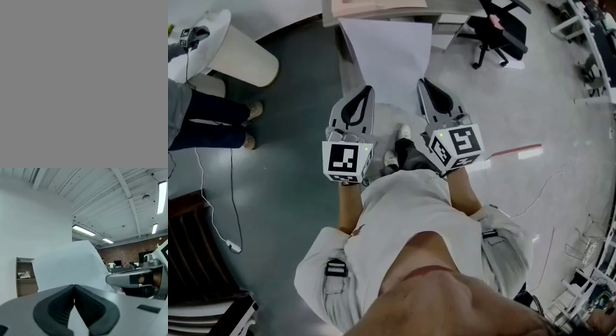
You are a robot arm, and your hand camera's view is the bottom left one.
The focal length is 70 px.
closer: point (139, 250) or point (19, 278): Point (19, 278)
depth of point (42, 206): 107 cm
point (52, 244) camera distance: 116 cm
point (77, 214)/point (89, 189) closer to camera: Point (89, 189)
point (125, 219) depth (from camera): 264 cm
